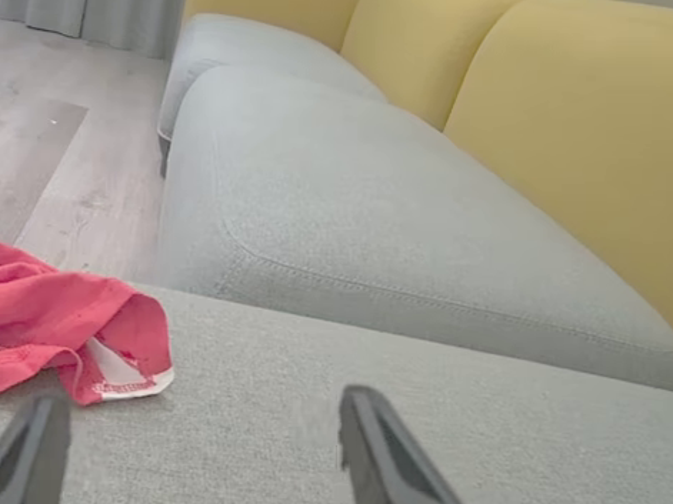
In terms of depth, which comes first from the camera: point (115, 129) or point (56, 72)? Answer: Point (115, 129).
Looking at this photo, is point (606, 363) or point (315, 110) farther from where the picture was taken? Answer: Point (315, 110).
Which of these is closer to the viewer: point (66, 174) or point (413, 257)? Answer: Point (413, 257).
